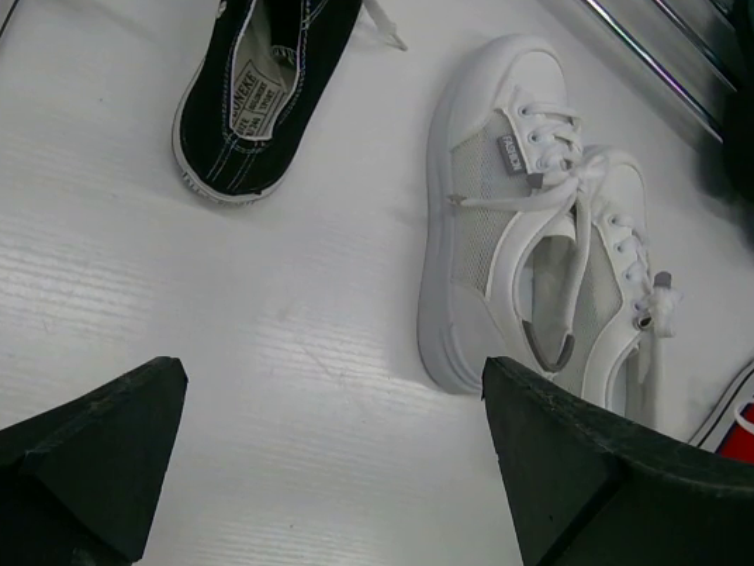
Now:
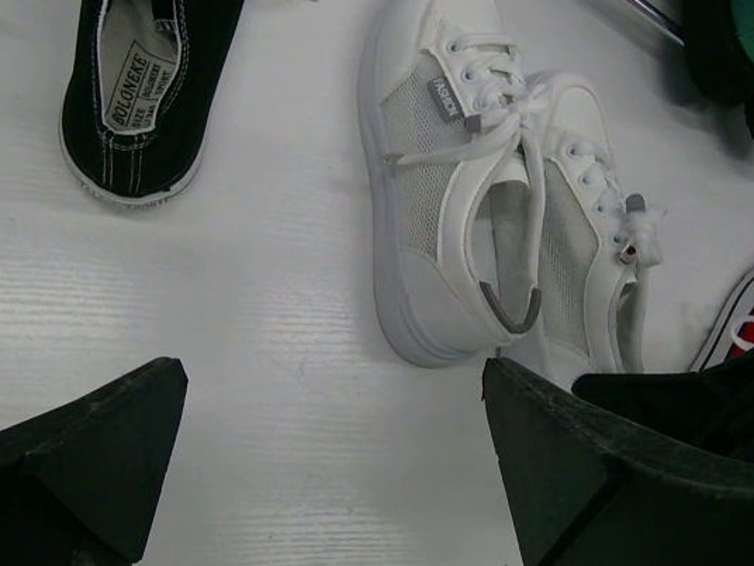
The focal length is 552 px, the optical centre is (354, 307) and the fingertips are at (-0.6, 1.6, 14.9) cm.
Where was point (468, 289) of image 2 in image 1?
[511, 326]
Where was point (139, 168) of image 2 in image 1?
[247, 170]
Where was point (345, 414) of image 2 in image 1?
[374, 425]
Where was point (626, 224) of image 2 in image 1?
[649, 296]
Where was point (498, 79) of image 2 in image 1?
[561, 145]
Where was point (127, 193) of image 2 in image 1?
[224, 190]
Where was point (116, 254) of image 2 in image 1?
[201, 242]
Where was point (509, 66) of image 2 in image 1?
[572, 136]
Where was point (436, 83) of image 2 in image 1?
[505, 140]
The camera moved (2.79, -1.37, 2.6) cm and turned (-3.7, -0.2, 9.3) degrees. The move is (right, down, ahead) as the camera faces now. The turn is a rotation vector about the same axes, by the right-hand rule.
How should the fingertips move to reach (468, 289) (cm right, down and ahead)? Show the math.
Match in image 1: (511, 326)
Lens distortion: small
Without the rotation = (511, 326) rotated by (3.7, 0.2, -9.3) degrees = (511, 265)
Parallax in x = 511 - 468 = 43 px
Pixels from centre = 511 - 354 = 157 px
Depth = (focal length * move right - pixels from centre * move ahead) / parallax = (552 * 2.79 - 157 * 2.6) / 43 = (1540.08 - 408.2) / 43 = 1131.88 / 43 = 26.3 cm
Right of the camera = (x - centre x) * depth / focal length = (468 - 354) * 26.3 / 552 = 5.4 cm
Down from the camera = (y - centre y) * depth / focal length = (289 - 307) * 26.3 / 552 = -0.9 cm
Offset = (right, down, depth) - fingertips = (5.4, -0.9, 26.3) - (-0.6, 1.6, 14.9) = (6.0, -2.5, 11.4) cm
Between the fingers? no
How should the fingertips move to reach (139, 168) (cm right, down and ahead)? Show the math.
Match in image 1: (247, 170)
Lens distortion: small
Without the rotation = (247, 170) rotated by (3.7, 0.2, -9.3) degrees = (223, 151)
Parallax in x = 223 - 139 = 84 px
Pixels from centre = 223 - 354 = -131 px
Depth = (focal length * move right - pixels from centre * move ahead) / parallax = (552 * 2.79 - (-131) * 2.6) / 84 = (1540.08 - (-340.6)) / 84 = 1880.68 / 84 = 22.4 cm
Right of the camera = (x - centre x) * depth / focal length = (139 - 354) * 22.4 / 552 = -8.7 cm
Down from the camera = (y - centre y) * depth / focal length = (168 - 307) * 22.4 / 552 = -5.6 cm
Offset = (right, down, depth) - fingertips = (-8.7, -5.6, 22.4) - (-0.6, 1.6, 14.9) = (-8.1, -7.2, 7.5) cm
Between the fingers? no
